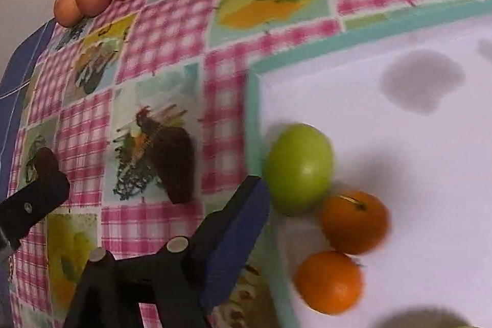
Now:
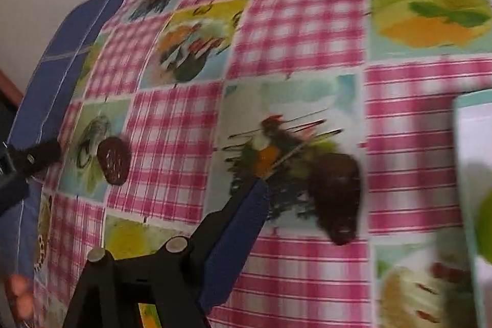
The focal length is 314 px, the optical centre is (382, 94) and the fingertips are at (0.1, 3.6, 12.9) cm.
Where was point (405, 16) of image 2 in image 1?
[244, 3]
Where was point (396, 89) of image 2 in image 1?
[225, 68]
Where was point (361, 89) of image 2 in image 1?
[201, 73]
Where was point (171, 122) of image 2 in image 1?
[82, 128]
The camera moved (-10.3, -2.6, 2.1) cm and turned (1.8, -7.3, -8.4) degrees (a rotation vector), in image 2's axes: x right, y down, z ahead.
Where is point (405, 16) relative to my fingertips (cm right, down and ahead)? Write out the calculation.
Same point in image 1: (244, 3)
Lens distortion: too large to triangulate
Depth by eye ≈ 26.6 cm
Right of the camera = (x - centre x) · depth / focal length = (405 - 382) · 26.6 / 314 = 1.9 cm
Down from the camera = (y - centre y) · depth / focal length = (16 - 94) · 26.6 / 314 = -6.6 cm
Offset = (right, down, depth) - fingertips = (1.9, -6.6, 26.6) - (0.1, 3.6, 12.9) = (1.8, -10.2, 13.7) cm
Is that point where the fingertips would close? no
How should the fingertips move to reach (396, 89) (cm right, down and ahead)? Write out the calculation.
Same point in image 1: (225, 68)
Lens distortion: too large to triangulate
Depth by eye ≈ 22.7 cm
Right of the camera = (x - centre x) · depth / focal length = (396 - 382) · 22.7 / 314 = 1.0 cm
Down from the camera = (y - centre y) · depth / focal length = (89 - 94) · 22.7 / 314 = -0.4 cm
Offset = (right, down, depth) - fingertips = (1.0, -0.4, 22.7) - (0.1, 3.6, 12.9) = (0.9, -4.0, 9.8) cm
Is that point where the fingertips would close? no
